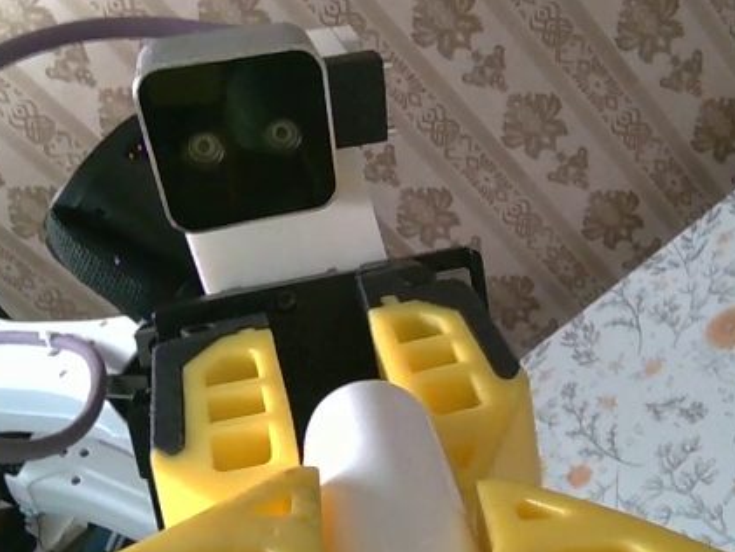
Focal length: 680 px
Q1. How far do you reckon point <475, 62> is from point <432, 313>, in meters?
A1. 0.537

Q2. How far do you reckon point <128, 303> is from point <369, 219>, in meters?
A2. 0.096

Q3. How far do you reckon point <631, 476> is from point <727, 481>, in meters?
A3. 0.073

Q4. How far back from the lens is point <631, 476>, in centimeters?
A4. 48.9

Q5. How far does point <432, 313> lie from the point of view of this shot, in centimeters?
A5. 15.4

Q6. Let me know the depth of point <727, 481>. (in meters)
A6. 0.429

